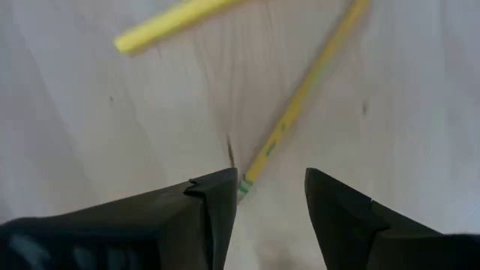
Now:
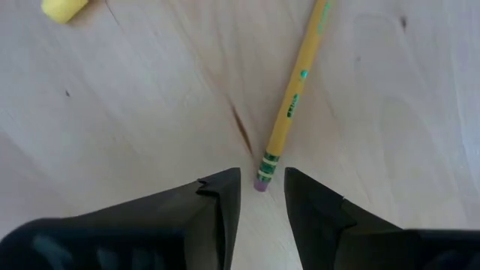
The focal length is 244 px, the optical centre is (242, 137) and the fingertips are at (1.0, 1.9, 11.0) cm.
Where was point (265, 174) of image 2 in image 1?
[241, 193]
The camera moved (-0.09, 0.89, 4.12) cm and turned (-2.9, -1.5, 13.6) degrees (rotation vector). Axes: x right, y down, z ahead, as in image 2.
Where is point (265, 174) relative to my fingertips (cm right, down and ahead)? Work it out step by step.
Same point in image 1: (241, 193)
Lens distortion: small
With the camera's turn undone = (241, 193) rotated by (2.9, 1.5, -13.6) degrees = (259, 178)
Shift in x = 259 - 265 = -6 px, too small to triangulate
Depth by eye: about 11.9 cm
Right of the camera = (x - centre x) * depth / focal length = (265 - 242) * 11.9 / 244 = 1.1 cm
Down from the camera = (y - centre y) * depth / focal length = (174 - 137) * 11.9 / 244 = 1.8 cm
Offset = (right, down, depth) - fingertips = (1.1, 1.8, 11.9) - (1.0, 1.9, 11.0) = (0.1, -0.1, 0.9) cm
Would closing now pinch that exact spot? maybe
